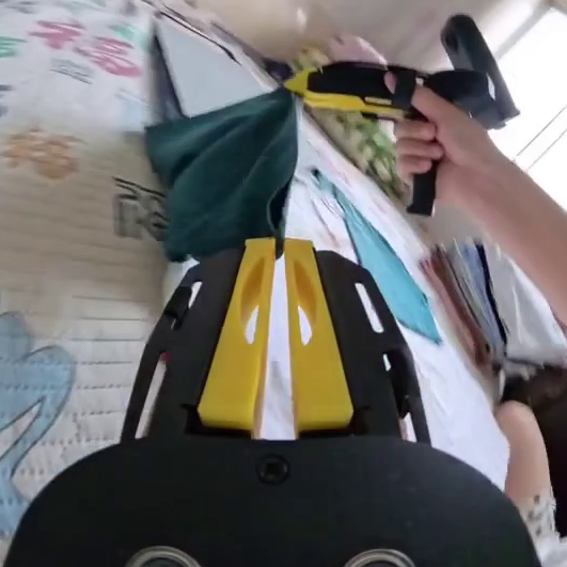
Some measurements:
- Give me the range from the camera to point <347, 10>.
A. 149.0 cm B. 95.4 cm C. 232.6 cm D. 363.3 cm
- D. 363.3 cm
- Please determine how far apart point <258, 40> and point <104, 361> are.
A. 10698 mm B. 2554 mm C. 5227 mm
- C. 5227 mm
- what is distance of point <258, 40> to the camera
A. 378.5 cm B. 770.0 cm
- A. 378.5 cm
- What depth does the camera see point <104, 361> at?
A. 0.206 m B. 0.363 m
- B. 0.363 m
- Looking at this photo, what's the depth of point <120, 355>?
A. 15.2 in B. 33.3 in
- A. 15.2 in
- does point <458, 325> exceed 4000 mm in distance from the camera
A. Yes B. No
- B. No
